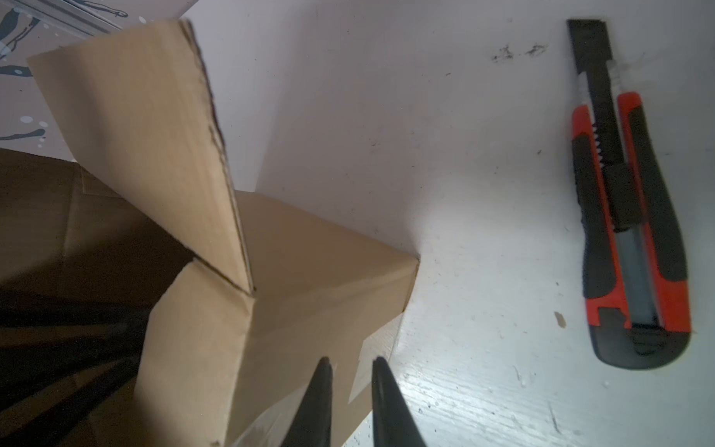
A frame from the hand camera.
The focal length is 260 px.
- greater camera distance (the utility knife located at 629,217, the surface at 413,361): surface at 413,361
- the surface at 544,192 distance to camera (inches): 6.9
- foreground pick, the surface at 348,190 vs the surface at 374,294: surface at 374,294
